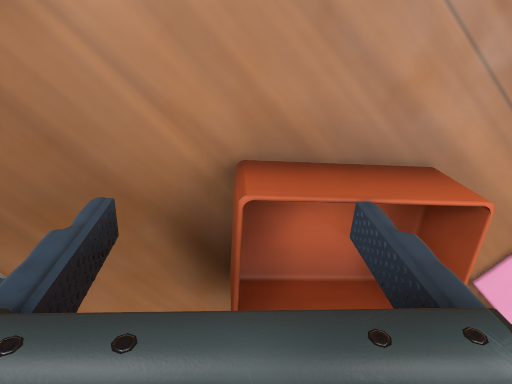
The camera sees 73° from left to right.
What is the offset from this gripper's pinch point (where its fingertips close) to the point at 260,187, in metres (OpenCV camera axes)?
(0.011, -0.015, 0.005)

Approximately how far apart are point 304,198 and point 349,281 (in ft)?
0.37

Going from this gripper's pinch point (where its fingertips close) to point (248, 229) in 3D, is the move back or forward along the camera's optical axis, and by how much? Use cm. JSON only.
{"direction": "forward", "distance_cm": 6.2}

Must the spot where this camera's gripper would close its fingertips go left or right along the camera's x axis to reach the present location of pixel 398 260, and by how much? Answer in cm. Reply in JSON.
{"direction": "right", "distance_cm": 5.9}

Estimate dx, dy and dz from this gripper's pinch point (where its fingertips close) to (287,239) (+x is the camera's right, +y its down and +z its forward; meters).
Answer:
(0.030, 0.019, 0.068)

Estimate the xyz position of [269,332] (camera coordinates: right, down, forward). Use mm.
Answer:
(3, 29, 70)

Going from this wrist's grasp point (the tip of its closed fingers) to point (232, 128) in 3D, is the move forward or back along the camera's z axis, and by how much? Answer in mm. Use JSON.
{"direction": "forward", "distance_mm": 38}

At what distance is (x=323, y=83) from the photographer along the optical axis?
0.20 meters

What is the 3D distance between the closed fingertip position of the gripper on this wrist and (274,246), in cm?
7.6

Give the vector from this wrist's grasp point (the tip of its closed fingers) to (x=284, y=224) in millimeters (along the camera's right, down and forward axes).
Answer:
(27, 9, 63)

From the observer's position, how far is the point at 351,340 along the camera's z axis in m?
0.07

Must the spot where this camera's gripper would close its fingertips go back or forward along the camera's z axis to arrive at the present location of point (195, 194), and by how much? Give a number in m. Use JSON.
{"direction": "forward", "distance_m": 0.053}

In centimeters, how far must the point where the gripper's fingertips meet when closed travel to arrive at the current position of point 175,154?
6.7

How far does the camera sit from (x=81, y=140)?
0.20m

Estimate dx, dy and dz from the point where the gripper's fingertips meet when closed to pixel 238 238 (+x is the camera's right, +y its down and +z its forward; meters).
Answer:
(0.000, 0.010, 0.004)

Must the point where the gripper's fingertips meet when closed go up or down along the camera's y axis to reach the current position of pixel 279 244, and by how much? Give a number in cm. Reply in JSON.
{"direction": "down", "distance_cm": 2.3}

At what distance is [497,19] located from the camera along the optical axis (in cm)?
18.9

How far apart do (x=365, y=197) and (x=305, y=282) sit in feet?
0.33

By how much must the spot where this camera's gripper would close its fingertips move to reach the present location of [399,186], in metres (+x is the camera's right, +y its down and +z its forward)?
(0.084, -0.015, 0.019)

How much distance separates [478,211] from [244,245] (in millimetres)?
136
